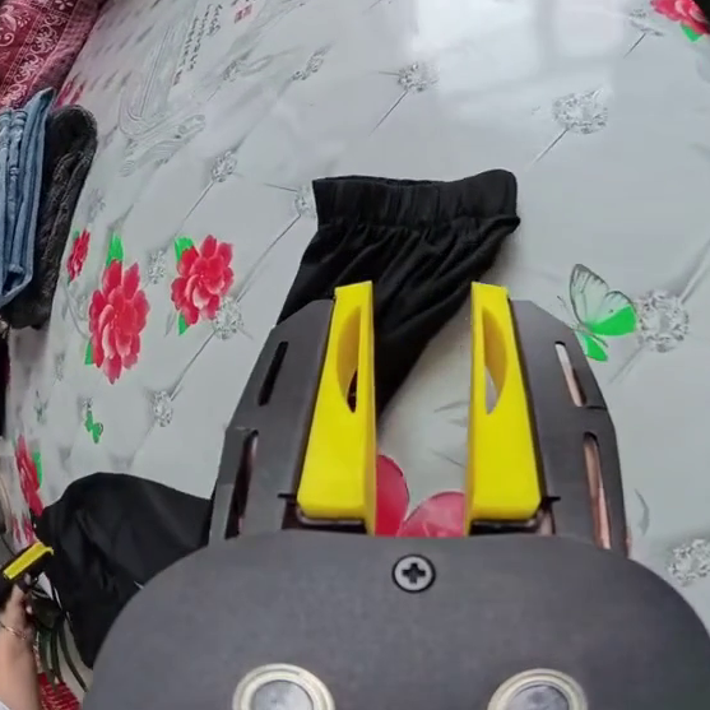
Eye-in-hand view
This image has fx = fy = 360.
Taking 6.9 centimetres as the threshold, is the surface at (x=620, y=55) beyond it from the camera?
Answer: yes
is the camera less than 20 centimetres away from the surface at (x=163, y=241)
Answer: no
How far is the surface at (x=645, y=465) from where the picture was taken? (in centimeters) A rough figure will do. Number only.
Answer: 16
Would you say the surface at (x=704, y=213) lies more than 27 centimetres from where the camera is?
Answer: no
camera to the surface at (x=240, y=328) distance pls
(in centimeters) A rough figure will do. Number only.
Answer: 29
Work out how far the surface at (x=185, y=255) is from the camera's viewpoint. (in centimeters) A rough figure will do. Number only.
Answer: 33
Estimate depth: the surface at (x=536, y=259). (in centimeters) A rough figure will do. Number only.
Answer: 19
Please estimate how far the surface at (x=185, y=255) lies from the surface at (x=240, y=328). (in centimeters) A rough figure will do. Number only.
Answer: 11
